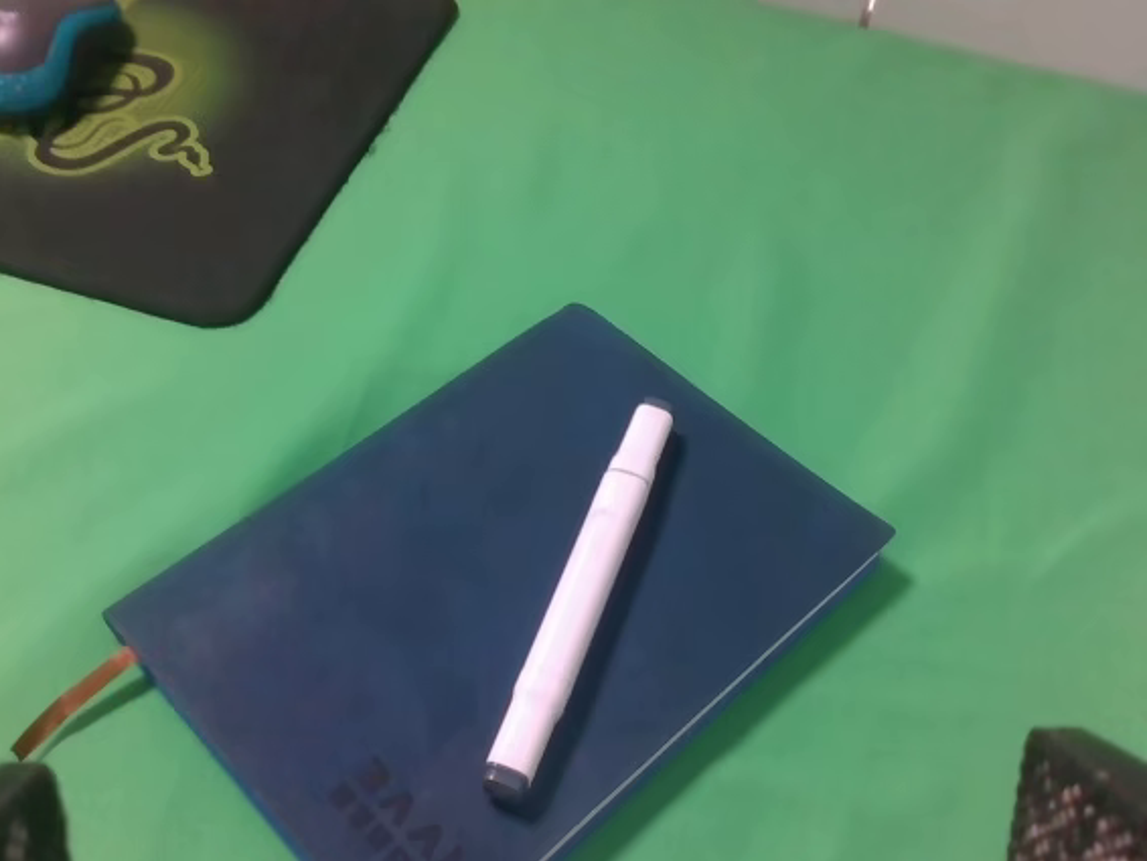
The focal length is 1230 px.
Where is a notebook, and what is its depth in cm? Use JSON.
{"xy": [339, 645], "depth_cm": 39.1}
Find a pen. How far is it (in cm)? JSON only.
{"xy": [582, 594], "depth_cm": 38.7}
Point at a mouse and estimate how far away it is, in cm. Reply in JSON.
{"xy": [15, 47], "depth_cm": 55.7}
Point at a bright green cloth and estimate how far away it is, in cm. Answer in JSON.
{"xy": [878, 236], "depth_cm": 53.3}
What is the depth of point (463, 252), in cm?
52.9
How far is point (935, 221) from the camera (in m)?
0.54
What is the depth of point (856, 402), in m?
0.48
